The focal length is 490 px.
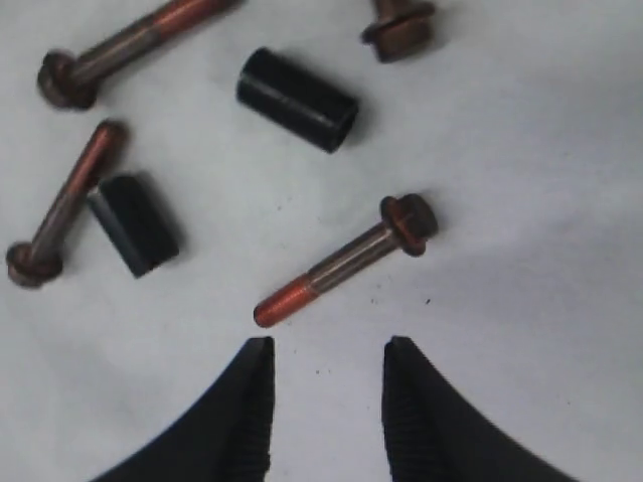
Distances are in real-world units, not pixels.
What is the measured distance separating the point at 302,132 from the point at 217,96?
0.125 feet

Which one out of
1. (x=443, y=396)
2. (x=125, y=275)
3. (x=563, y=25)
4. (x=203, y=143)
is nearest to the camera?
(x=443, y=396)

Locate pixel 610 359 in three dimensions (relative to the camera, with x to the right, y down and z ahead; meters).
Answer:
(0.089, 0.037, 0.153)

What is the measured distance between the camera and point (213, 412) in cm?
8.5

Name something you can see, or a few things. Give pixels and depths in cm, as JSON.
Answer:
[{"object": "bolt", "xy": [347, 260], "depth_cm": 15.7}]

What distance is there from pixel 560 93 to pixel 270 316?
0.115 m

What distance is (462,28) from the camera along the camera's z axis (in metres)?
0.136

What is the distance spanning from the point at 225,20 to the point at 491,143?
0.297 ft

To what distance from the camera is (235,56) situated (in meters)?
0.157

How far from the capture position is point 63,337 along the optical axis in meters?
0.217

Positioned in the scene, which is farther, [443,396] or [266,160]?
[266,160]

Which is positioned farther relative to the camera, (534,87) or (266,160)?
(266,160)

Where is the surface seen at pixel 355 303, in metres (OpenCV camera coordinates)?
(0.012, 0.022, 0.172)

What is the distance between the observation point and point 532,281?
0.500 feet

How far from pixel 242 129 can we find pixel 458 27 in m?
0.074

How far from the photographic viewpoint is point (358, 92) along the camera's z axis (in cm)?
14.9

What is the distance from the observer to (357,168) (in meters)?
0.157

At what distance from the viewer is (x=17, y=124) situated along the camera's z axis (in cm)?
18.9
